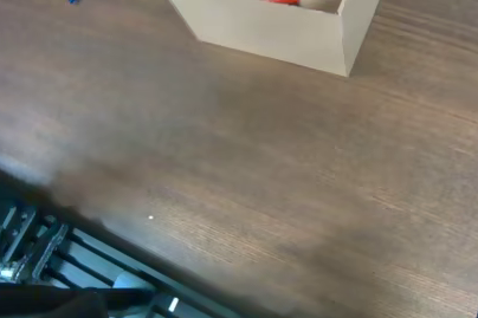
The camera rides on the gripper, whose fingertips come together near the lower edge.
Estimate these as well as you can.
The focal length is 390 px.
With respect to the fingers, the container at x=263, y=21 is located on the left.
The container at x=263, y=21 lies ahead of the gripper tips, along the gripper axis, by 32.7 cm.
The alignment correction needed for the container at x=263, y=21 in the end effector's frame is 3.2 cm to the left and 4.9 cm up.
